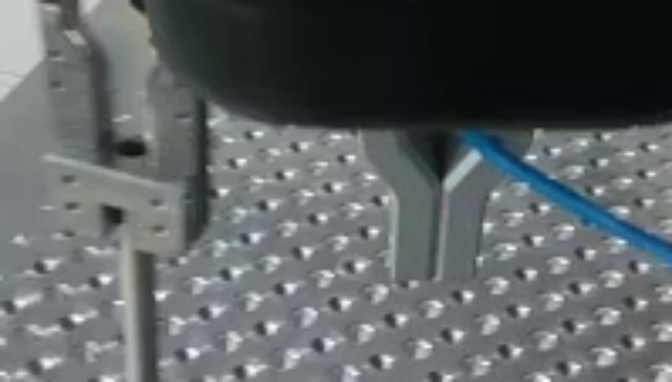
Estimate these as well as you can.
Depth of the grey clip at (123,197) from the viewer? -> It's roughly 21.1 centimetres from the lens.
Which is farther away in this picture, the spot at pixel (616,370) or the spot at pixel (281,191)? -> That would be the spot at pixel (281,191).
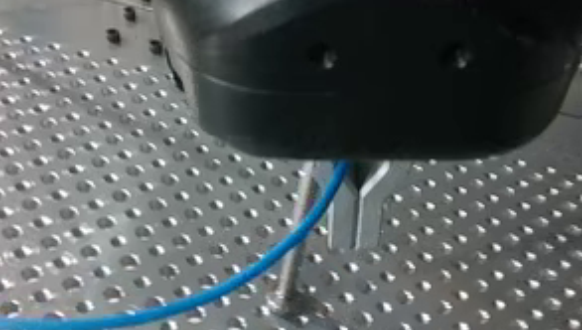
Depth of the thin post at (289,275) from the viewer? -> It's roughly 28.1 centimetres from the lens.
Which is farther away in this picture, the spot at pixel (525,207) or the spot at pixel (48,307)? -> That would be the spot at pixel (525,207).
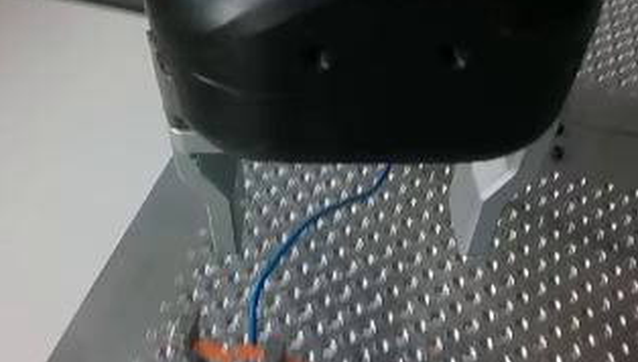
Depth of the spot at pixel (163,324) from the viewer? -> It's roughly 36.4 centimetres from the lens.
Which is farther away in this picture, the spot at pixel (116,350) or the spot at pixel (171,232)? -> That would be the spot at pixel (171,232).
